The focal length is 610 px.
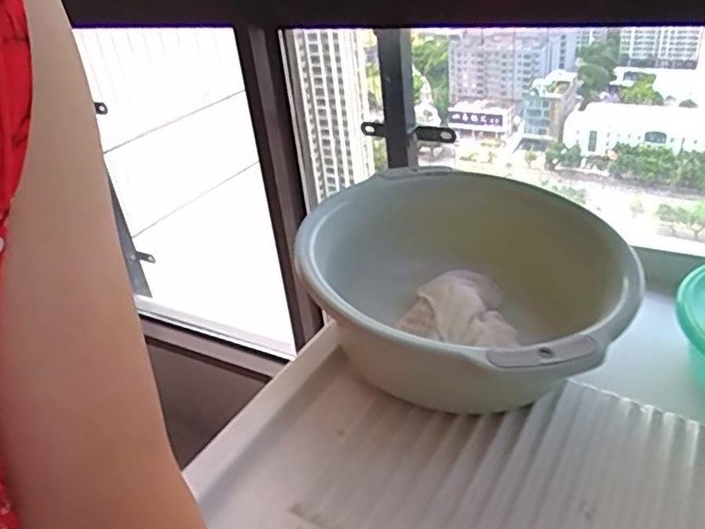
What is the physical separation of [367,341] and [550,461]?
19.3 cm

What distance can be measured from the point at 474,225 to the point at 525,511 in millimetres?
346

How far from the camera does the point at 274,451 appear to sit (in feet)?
1.763

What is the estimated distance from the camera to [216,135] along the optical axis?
1.337 metres

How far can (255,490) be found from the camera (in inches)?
20.03

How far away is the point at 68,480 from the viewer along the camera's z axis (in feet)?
0.804

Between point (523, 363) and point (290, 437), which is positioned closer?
point (523, 363)

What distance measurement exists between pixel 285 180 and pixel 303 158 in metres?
0.049

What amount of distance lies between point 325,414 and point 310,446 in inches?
1.36

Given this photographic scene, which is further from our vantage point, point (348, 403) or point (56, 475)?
point (348, 403)

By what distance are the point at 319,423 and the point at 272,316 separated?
78.9 centimetres

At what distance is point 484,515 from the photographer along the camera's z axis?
0.479 meters

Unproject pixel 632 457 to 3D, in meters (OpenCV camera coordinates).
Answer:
(0.244, 0.168, 0.535)

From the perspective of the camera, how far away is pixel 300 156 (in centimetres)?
106.3

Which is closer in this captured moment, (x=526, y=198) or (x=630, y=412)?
(x=630, y=412)

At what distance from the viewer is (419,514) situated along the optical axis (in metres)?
0.480

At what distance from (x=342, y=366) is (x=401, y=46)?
585 mm

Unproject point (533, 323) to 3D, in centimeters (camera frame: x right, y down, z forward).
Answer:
(19.4, 6.4, 65.7)

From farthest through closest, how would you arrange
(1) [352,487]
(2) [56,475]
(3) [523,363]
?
(1) [352,487] > (3) [523,363] > (2) [56,475]

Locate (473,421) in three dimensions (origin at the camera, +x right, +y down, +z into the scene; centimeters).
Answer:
(10.8, 14.1, 55.0)

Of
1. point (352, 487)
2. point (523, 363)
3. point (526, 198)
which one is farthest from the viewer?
point (526, 198)

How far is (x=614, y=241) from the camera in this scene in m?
0.594

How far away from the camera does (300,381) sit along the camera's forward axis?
0.587 meters
